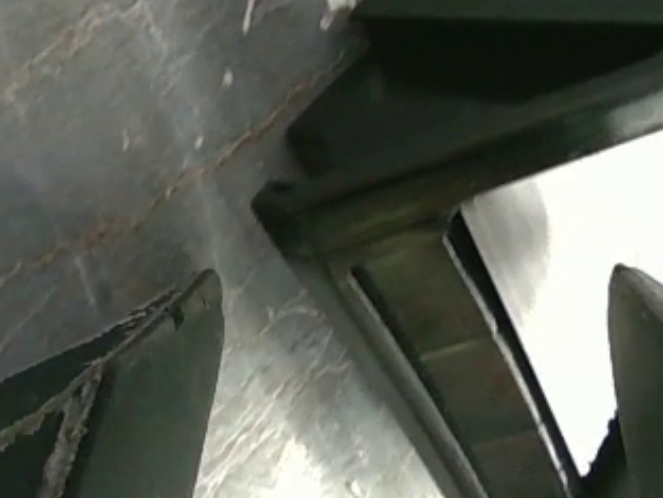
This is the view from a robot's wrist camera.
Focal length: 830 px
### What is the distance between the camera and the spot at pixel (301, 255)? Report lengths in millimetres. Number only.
143

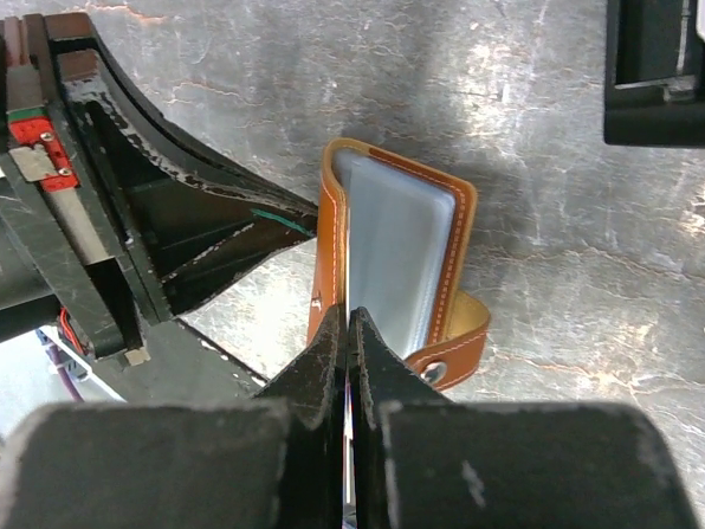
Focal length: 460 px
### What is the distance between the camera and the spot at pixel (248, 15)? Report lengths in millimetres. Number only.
215

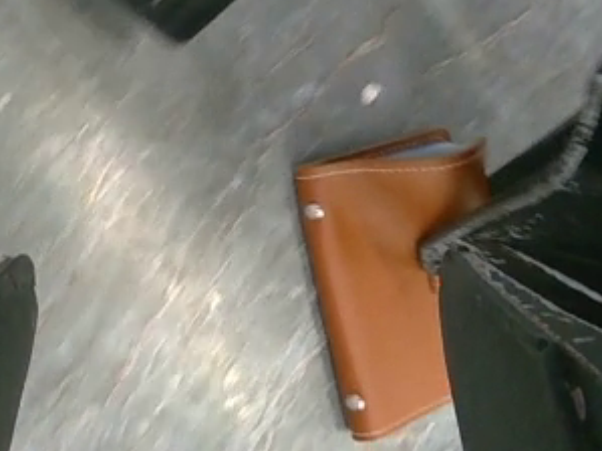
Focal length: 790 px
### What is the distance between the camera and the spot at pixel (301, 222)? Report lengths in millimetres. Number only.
288

